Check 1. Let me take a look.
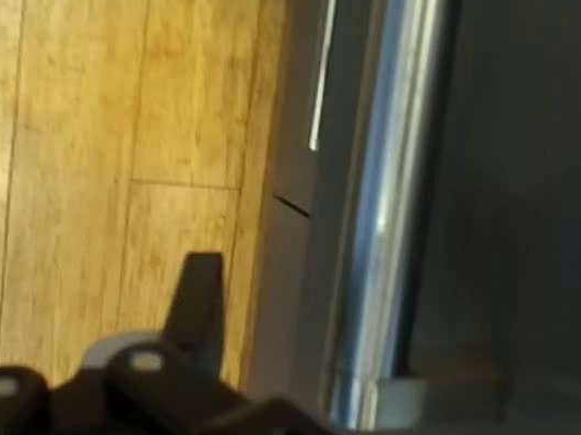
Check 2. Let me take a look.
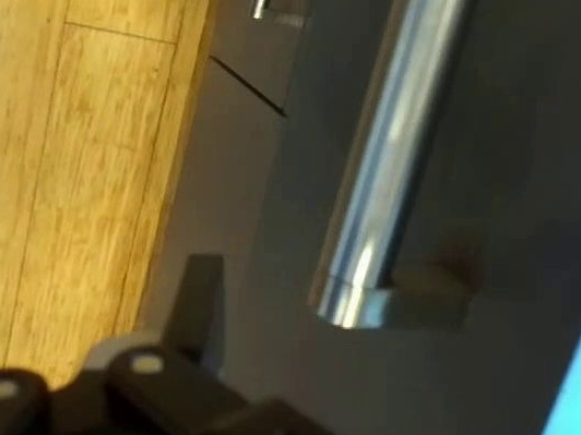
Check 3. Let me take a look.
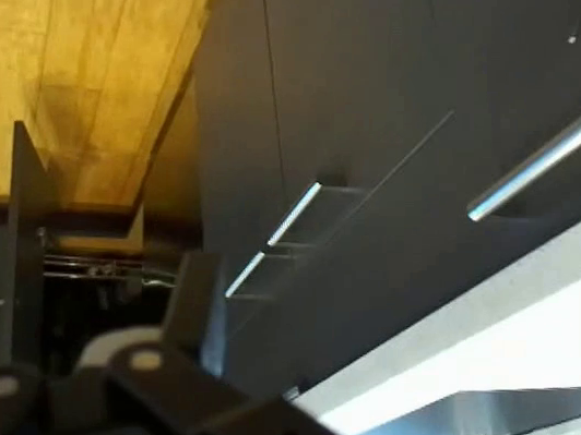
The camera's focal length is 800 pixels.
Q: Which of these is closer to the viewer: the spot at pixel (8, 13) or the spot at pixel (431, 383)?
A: spot at pixel (431, 383)
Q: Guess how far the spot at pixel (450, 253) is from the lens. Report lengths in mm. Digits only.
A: 673
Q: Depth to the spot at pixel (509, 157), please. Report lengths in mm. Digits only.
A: 598
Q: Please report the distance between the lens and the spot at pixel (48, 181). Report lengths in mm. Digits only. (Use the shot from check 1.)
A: 944
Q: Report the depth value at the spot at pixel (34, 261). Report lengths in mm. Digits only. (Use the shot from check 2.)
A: 1047
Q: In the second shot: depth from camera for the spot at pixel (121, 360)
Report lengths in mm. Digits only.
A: 115
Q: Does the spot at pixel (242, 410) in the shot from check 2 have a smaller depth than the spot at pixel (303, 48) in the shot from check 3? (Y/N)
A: Y
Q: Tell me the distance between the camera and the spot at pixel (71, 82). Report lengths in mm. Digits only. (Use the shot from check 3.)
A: 1813
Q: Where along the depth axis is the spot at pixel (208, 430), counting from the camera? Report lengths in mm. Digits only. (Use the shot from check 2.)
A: 94
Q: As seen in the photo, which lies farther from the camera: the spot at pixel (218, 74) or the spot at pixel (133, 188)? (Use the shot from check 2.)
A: spot at pixel (133, 188)
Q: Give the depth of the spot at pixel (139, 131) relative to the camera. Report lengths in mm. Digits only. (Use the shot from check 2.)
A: 1033
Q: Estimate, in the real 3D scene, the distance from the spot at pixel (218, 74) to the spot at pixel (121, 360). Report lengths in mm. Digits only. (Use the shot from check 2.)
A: 787
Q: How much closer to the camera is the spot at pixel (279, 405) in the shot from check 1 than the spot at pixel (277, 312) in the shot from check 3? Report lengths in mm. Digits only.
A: 940
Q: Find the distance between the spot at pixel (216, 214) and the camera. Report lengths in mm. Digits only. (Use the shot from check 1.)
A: 1021
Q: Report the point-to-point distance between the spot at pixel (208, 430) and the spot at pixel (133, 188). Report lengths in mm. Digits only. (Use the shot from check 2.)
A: 989
